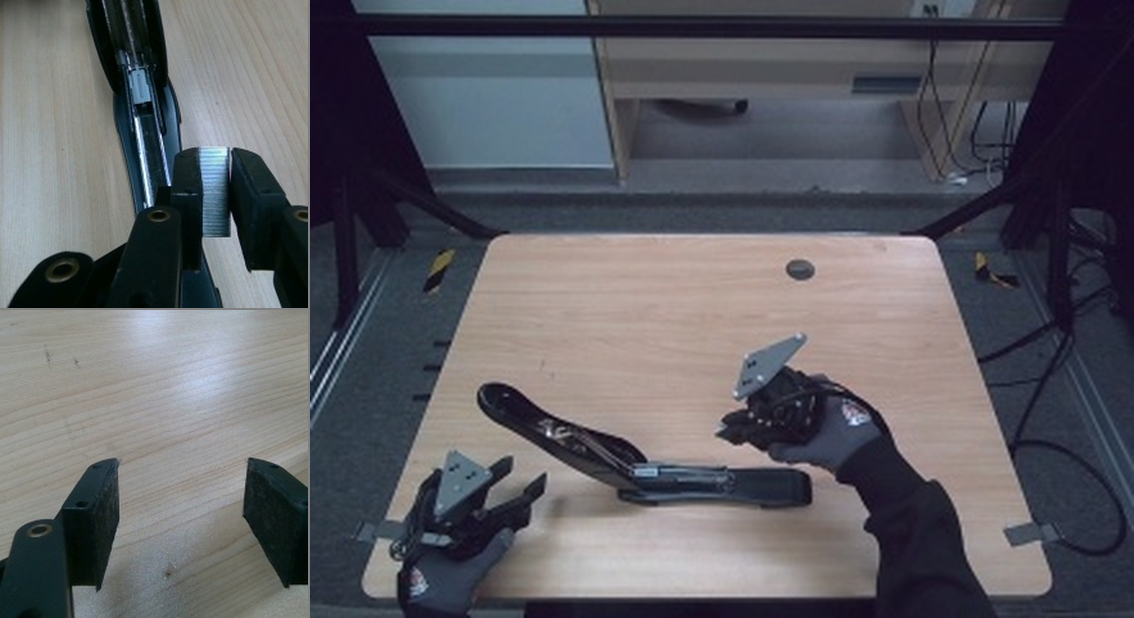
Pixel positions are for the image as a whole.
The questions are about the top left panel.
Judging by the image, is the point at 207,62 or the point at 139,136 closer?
the point at 139,136

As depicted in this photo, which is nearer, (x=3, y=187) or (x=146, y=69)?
(x=146, y=69)

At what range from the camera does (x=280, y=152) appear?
0.21 meters

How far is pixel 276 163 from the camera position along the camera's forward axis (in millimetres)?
212

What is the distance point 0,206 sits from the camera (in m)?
0.23

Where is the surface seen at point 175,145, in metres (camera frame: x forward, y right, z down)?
(0.213, 0.017, -0.006)

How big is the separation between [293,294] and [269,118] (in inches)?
7.52

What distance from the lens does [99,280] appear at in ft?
0.20

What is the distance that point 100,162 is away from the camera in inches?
9.13

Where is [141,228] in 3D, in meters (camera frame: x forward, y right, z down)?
(0.066, -0.003, 0.017)

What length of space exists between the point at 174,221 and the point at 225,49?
236 millimetres

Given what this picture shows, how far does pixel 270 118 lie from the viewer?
228mm

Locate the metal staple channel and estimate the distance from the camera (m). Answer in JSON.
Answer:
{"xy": [140, 121], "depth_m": 0.199}

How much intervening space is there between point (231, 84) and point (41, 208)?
0.19 meters

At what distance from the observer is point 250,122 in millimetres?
229

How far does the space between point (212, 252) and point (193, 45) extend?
19.0cm

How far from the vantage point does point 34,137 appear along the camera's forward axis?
0.25 metres

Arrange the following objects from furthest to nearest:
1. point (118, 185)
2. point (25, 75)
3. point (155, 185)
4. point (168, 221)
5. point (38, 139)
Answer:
point (25, 75)
point (38, 139)
point (118, 185)
point (155, 185)
point (168, 221)
